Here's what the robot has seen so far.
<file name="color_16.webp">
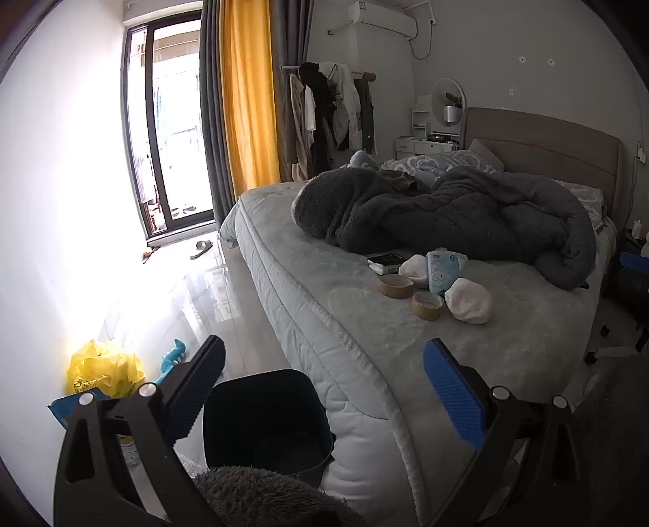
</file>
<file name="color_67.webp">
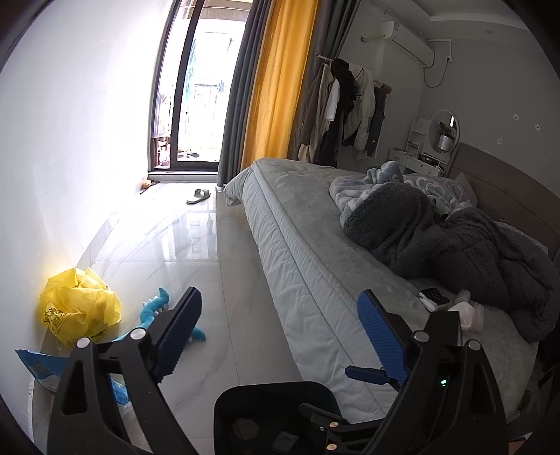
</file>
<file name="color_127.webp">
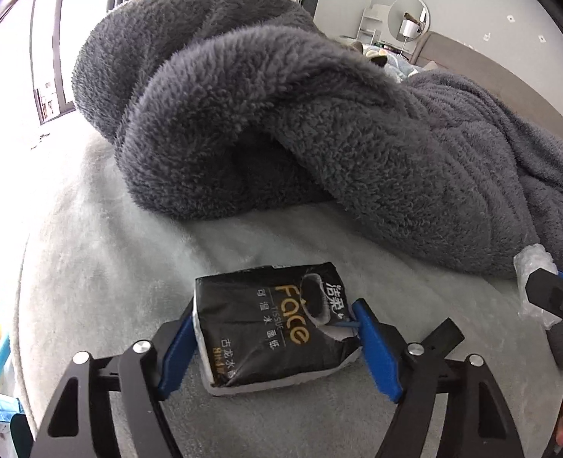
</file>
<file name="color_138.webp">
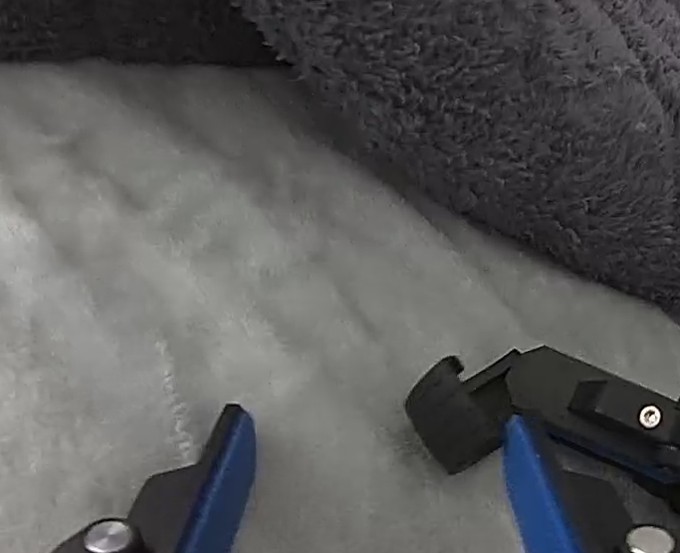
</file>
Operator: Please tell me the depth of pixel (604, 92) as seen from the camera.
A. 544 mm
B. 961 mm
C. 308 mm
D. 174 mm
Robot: D.
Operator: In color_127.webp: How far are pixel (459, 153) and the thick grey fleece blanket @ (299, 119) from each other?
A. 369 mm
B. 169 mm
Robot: B.
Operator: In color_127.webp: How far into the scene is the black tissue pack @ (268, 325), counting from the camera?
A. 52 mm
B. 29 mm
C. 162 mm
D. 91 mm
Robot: D.
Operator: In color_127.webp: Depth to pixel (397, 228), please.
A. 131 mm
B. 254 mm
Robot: A.
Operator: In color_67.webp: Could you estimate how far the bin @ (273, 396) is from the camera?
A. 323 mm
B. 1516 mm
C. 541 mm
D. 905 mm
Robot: A.
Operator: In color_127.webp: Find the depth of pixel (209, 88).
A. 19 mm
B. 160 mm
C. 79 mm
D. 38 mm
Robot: C.
